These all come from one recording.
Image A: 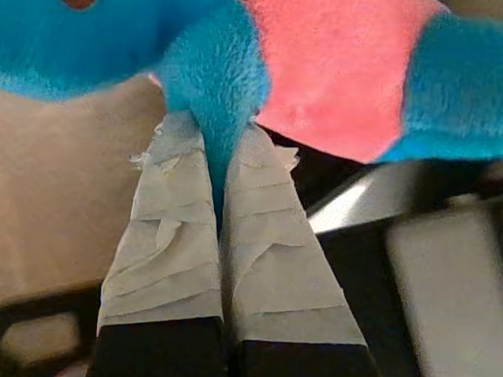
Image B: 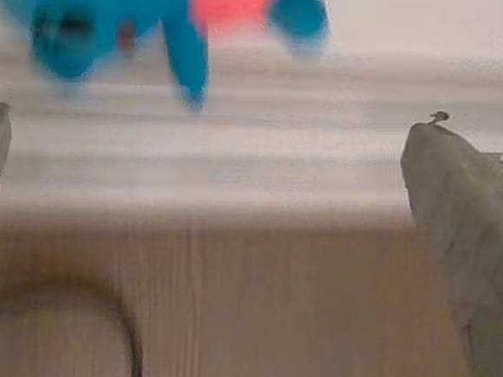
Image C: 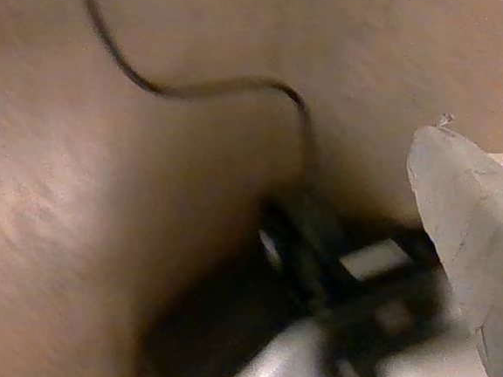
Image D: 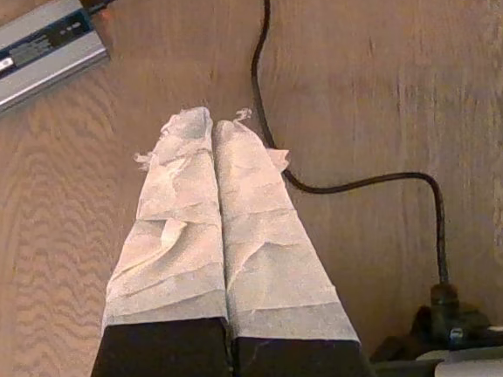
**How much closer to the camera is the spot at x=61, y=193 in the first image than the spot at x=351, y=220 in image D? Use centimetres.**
14.1

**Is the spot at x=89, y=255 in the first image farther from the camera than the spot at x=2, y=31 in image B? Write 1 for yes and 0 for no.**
1

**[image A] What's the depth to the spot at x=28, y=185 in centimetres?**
66.6

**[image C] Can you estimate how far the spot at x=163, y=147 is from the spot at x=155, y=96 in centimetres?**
7.0

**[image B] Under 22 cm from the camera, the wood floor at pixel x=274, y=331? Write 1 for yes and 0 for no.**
0

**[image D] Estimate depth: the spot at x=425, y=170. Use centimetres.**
85.1

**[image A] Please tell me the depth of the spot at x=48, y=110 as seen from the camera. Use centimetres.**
60.9

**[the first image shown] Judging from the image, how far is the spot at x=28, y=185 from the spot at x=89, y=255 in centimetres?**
15.5

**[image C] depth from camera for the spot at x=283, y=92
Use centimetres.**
74.1

